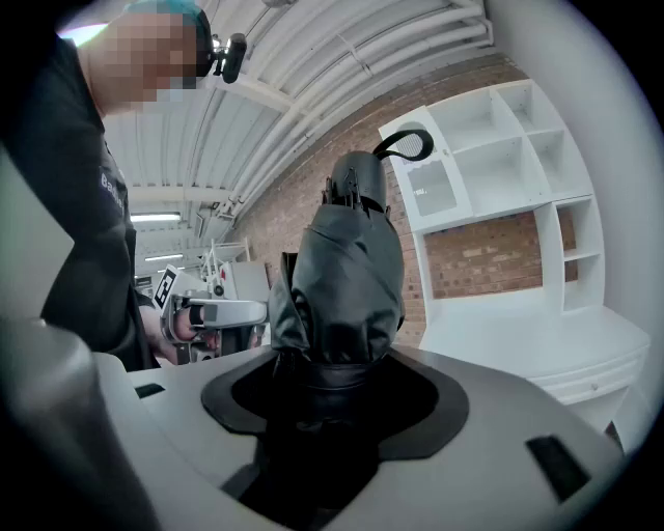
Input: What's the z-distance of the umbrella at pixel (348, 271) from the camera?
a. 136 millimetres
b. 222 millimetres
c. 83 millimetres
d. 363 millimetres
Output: c.
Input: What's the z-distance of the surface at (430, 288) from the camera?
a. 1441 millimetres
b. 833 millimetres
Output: b.
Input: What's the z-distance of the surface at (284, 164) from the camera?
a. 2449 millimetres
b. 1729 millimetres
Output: b.
